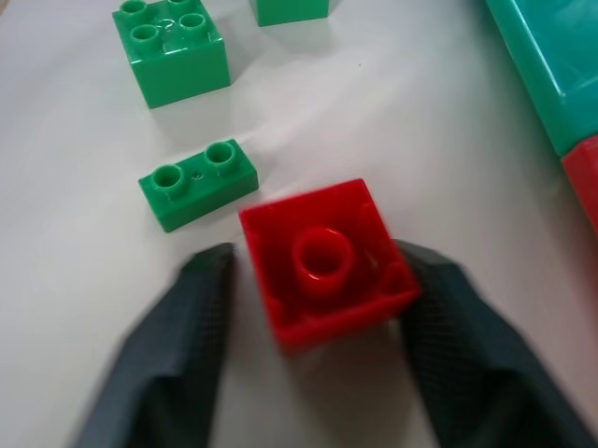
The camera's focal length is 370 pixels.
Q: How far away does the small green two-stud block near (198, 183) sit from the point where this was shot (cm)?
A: 10.6 cm
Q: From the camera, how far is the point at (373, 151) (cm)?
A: 12.5 cm
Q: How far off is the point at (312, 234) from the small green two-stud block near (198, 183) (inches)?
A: 1.5 in
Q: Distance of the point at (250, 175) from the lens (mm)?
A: 109 mm
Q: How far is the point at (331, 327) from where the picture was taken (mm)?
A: 75 mm
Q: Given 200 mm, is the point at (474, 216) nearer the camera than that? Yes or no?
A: Yes
